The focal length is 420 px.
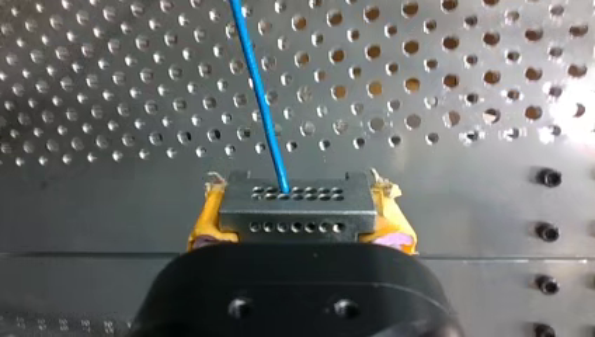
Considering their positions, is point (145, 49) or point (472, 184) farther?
point (145, 49)

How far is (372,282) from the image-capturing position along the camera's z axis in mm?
78

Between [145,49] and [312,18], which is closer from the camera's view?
[312,18]

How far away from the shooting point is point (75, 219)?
0.299 metres

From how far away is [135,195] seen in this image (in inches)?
11.21

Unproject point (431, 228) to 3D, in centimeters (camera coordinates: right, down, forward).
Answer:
(7.8, 3.2, 24.3)

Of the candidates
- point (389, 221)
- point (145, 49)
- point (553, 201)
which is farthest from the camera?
point (145, 49)

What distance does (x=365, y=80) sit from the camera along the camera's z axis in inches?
9.34

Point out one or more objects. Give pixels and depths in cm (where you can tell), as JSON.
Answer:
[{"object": "blue cable", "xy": [258, 91]}, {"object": "black connector", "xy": [295, 200], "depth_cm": 11.6}, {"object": "perforated table", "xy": [456, 63], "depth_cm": 22.5}]

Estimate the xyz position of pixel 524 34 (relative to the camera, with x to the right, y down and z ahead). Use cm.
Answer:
(11.6, -7.1, 21.6)

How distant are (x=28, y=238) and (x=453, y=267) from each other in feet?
0.974

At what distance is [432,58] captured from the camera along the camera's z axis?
0.227 m

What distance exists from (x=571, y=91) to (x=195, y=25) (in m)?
0.210

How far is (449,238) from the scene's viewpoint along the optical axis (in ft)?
0.794

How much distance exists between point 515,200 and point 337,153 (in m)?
0.100

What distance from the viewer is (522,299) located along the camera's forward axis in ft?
0.782

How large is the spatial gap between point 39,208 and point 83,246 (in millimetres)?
42

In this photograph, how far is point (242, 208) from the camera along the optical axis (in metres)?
0.113
